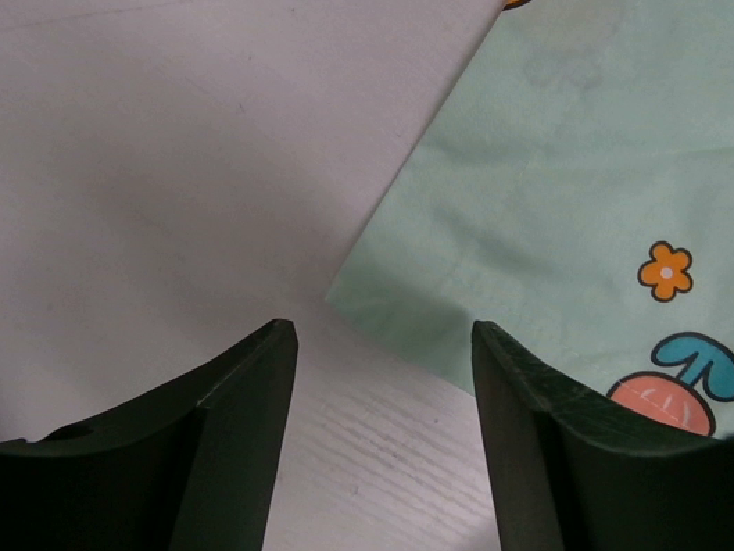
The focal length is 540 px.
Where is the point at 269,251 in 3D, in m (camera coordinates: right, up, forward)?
(-0.027, 0.007, 0.154)

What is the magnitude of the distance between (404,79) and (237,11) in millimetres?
47

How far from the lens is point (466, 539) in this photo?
16.9 centimetres

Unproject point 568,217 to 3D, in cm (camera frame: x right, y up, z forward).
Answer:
(5.6, 1.6, 14.7)

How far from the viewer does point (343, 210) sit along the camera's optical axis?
151mm

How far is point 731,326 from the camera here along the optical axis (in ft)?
0.487

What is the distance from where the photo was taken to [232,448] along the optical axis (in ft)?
0.318

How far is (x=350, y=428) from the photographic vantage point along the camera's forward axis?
16.4cm

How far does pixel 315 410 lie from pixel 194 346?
4.0 cm

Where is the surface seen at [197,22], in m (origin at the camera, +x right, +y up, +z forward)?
(-0.044, 0.066, 0.144)

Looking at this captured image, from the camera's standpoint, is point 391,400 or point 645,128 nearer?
point 645,128

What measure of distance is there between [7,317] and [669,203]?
0.192 m

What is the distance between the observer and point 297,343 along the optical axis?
15.7cm

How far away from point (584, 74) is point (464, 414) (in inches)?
3.98

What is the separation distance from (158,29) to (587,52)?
11.3 centimetres

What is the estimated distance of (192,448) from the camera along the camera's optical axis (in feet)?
0.260

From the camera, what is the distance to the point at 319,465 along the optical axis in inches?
6.57

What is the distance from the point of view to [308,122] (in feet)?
0.482

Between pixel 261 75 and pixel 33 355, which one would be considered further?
pixel 33 355

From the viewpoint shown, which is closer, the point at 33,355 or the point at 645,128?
the point at 645,128

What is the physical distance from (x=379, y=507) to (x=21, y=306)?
12.2cm
